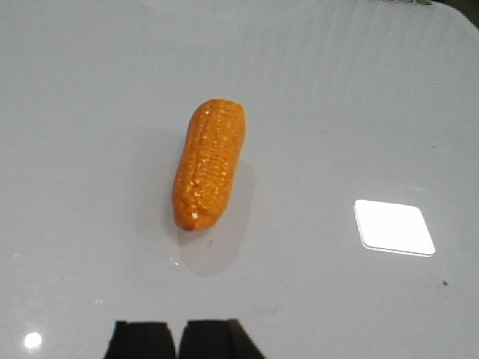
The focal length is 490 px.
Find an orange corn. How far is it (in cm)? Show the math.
Location: (216, 134)
Opposite edges: (181, 158), (234, 171)
Size in pixels = sqrt((234 - 181)^2 + (171 - 158)^2) = 55 px
Actual size: about 3.7 cm
Distance = focal length * actual size / size in pixels = 490 * 3.7 / 55 = 33.0 cm
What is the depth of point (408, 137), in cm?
44.3
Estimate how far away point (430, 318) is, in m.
0.29
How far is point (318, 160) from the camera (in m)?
0.40
